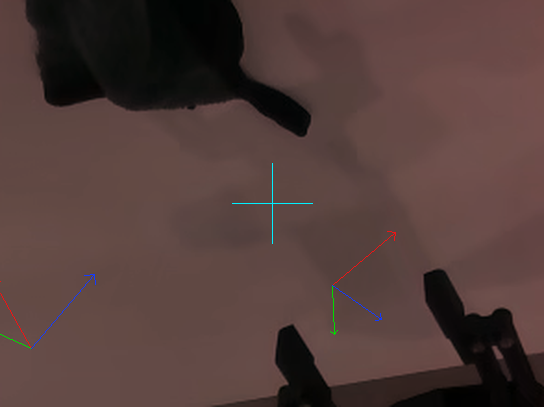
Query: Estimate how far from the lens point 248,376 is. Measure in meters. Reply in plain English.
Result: Point 248,376 appears at a camera distance of 0.769 metres.
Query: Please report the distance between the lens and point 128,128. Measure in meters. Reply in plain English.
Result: Point 128,128 appears at a camera distance of 0.522 metres.
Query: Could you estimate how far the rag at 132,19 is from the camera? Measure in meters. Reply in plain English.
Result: From the viewpoint of this photo, the rag at 132,19 is 0.416 metres away.
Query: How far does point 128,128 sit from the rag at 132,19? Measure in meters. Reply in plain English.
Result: The distance separating the rag at 132,19 and point 128,128 is roughly 0.112 metres.
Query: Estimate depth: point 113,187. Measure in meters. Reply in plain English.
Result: The camera sees point 113,187 at a depth of 0.562 metres.
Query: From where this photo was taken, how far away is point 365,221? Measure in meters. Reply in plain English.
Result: The camera depth at point 365,221 is 0.610 metres.
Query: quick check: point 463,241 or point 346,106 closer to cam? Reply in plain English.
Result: Between point 463,241 and point 346,106, the one closer to the camera is point 346,106.
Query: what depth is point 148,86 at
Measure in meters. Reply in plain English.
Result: The range from the camera to point 148,86 is 0.441 metres.
